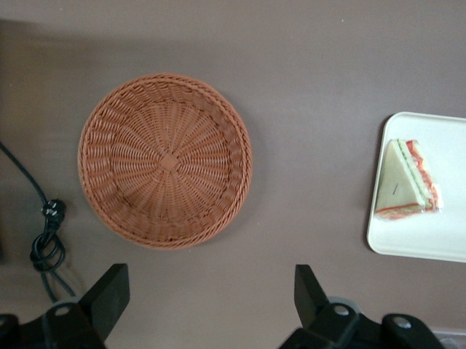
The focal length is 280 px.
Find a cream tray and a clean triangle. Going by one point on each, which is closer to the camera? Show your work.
Cream tray: at (416, 243), depth: about 53.7 cm
Clean triangle: at (405, 182), depth: about 45.8 cm
Comparison: 45.8 < 53.7
Answer: clean triangle
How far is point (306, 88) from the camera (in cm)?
51.2
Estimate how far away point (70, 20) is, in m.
0.50
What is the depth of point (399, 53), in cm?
50.6
